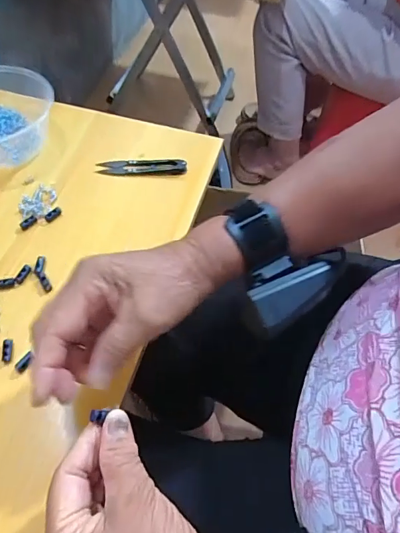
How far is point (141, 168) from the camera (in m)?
0.484
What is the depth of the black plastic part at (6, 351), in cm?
35.3
